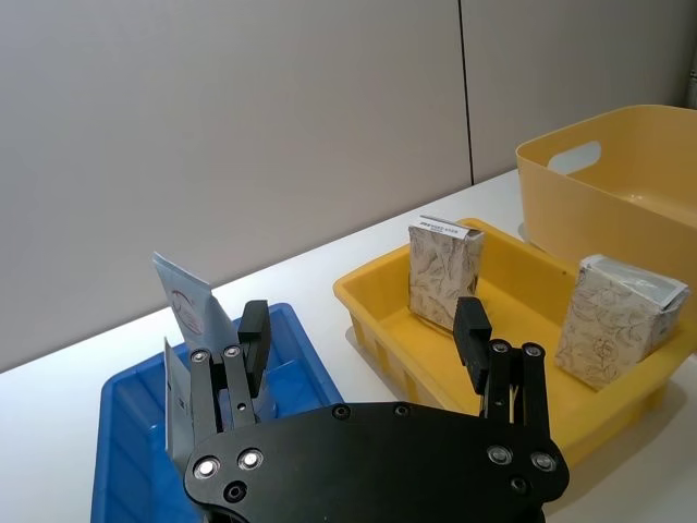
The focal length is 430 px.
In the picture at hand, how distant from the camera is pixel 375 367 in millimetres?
416

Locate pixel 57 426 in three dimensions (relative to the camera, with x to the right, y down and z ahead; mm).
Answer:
(-290, 163, 423)

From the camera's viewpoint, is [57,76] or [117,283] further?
[117,283]

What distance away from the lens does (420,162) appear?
63.7 centimetres

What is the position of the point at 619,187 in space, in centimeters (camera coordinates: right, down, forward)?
(35.7, -9.8, 55.8)

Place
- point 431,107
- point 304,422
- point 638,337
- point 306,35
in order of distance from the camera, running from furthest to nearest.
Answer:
point 431,107, point 306,35, point 638,337, point 304,422

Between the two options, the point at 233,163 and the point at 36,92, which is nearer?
the point at 36,92

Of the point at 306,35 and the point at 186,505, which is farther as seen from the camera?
the point at 306,35

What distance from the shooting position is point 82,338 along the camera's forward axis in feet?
1.697

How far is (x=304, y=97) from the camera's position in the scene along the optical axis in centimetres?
51.0

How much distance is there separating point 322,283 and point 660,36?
72.2 centimetres

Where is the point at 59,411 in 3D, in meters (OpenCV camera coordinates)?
(-0.297, 0.153, 0.437)

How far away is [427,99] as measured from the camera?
23.25 inches

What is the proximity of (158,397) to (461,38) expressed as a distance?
1.853 ft

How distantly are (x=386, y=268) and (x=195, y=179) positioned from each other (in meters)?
0.244

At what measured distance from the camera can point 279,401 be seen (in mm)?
398

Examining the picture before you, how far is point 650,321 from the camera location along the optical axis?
272 millimetres

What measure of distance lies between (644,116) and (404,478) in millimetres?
564

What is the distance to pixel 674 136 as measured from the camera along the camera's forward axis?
1.567ft

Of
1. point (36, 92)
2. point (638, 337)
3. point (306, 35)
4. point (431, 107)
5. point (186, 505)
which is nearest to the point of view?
point (638, 337)

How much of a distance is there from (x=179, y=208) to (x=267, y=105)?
158 millimetres

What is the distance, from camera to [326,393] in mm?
329

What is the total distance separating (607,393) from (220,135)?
0.439 m
